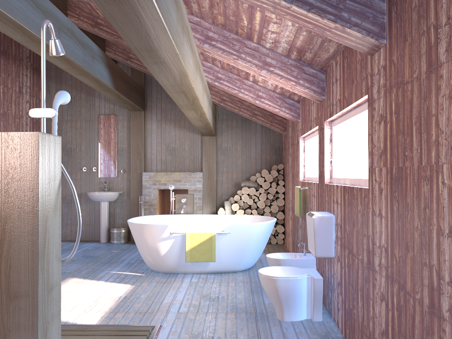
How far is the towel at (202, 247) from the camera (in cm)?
471.9
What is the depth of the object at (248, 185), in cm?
707.6
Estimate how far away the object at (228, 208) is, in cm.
700.7
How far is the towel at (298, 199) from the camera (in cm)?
481.8
